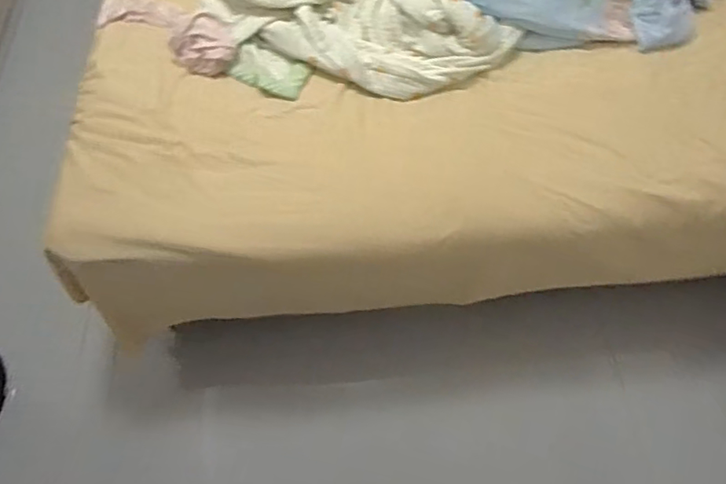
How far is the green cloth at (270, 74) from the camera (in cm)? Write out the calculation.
Endpoints: (237, 56), (304, 85)
Physical span ≈ 17.5 cm
Apparent span = √((304 − 237)² + (85 − 56)²) = 73 px
Focal length ≈ 530 px
Depth = focal length × physical span ÷ apparent span = 530 × 17.5 ÷ 73 = 127.1 cm
